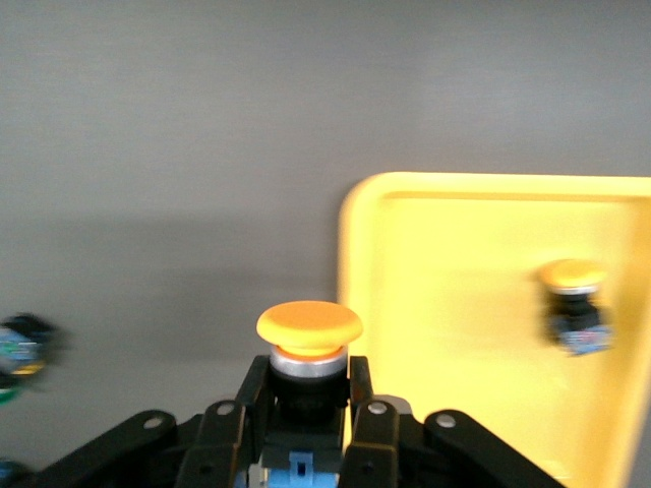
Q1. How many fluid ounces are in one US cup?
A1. 8 fluid ounces

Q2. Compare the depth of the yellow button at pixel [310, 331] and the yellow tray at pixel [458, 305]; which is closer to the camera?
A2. yellow button

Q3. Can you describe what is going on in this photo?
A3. A black gripper is holding a part with a rounded orange-yellow cap and a silver collar above a grey surface. On the right is a yellow tray with a similar part in it, and other small parts are partly visible at the left edge.

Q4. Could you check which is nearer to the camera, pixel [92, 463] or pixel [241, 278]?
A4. pixel [92, 463]

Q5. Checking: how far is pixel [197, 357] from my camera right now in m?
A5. 0.373

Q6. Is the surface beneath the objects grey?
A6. Yes, the surface is grey.

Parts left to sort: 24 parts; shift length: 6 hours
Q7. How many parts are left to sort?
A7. There are 24 parts left to sort.

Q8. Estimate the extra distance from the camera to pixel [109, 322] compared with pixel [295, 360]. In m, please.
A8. 0.227

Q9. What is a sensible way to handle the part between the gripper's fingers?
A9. Keep a steady, gentle grip on its body and avoid pressing down on the cap.

